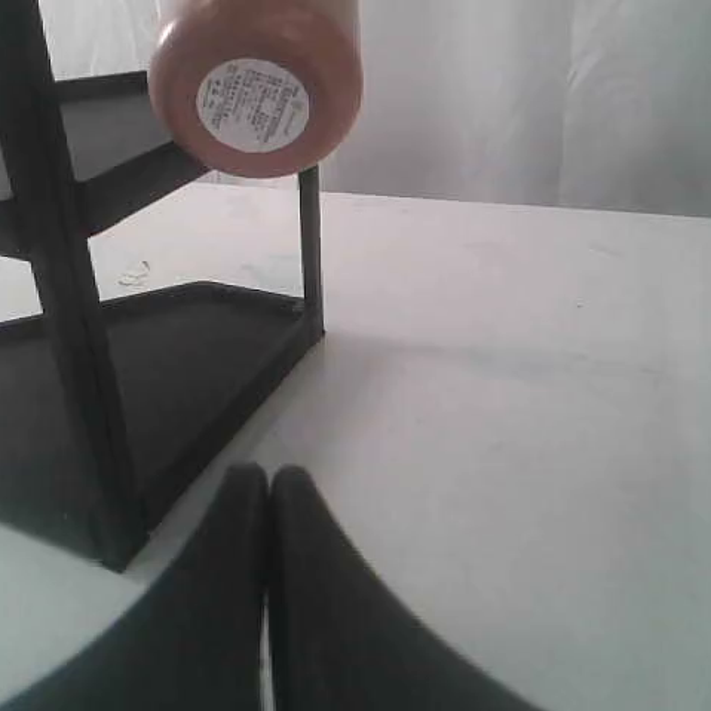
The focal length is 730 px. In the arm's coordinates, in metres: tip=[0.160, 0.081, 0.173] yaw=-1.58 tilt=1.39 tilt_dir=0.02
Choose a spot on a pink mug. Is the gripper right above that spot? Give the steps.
Pink mug: pixel (256, 83)
Going straight down, the gripper lands: below the image
Error right in the image ~ 0.001 m
Error up in the image ~ 0.202 m
Image right, in the arm's axes = (cos(yaw), sin(yaw)) = (cos(-1.58), sin(-1.58)) = (-0.009, -1.000)
Image up, in the arm's axes = (-sin(yaw), cos(yaw)) = (1.000, -0.009)
Move = error right * image right + error up * image up = 0.001 * (-0.009, -1.000) + 0.202 * (1.000, -0.009) = (0.202, -0.003) m
Goal = tip + move = (0.160, 0.081) + (0.202, -0.003) = (0.362, 0.078) m
Length of the move = sqrt(0.202**2 + (-0.003)**2) = 0.202 m
Lined up (within 0.02 m)? 0.202 >= 0.02, so no
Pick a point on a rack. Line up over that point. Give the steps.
Rack: pixel (45, 297)
Going straight down, the gripper lands: below the image
Error right in the image ~ -0.087 m
Error up in the image ~ 0.159 m
Image right, in the arm's axes = (cos(yaw), sin(yaw)) = (cos(-1.58), sin(-1.58)) = (-0.009, -1.000)
Image up, in the arm's axes = (-sin(yaw), cos(yaw)) = (1.000, -0.009)
Move = error right * image right + error up * image up = -0.087 * (-0.009, -1.000) + 0.159 * (1.000, -0.009) = (0.160, 0.086) m
Goal = tip + move = (0.160, 0.081) + (0.160, 0.086) = (0.320, 0.167) m
Length of the move = sqrt(0.160**2 + 0.086**2) = 0.182 m
Lined up before the move (within 0.02 m)? 0.182 >= 0.02, so no
